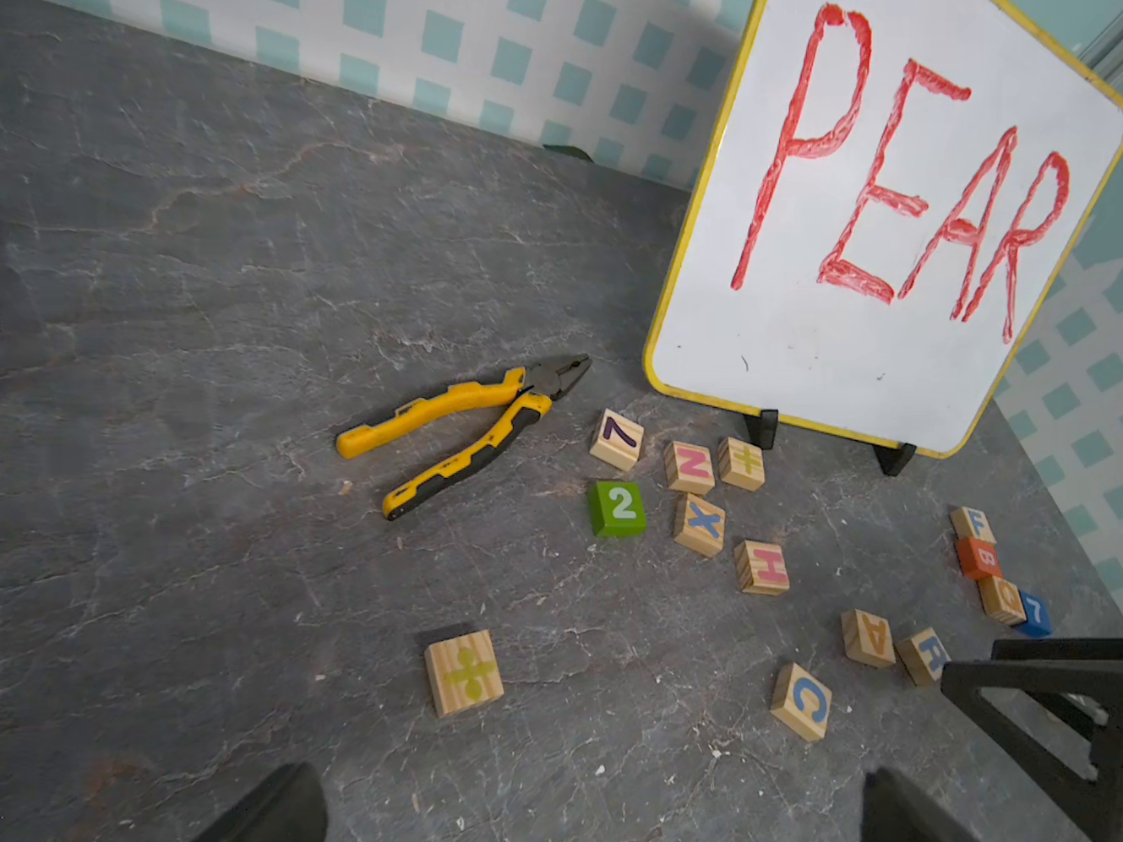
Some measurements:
Find the distance between the block at (x=463, y=669) and the camera. -> 26.4 cm.
Planning a pinch grasp on the block at (x=463, y=669): how wide is it? -> 3.1 cm.
Next, the distance between the block at (x=463, y=669) and the whiteboard at (x=874, y=359). -> 37.9 cm.
Estimate depth: the whiteboard. -> 44.6 cm.
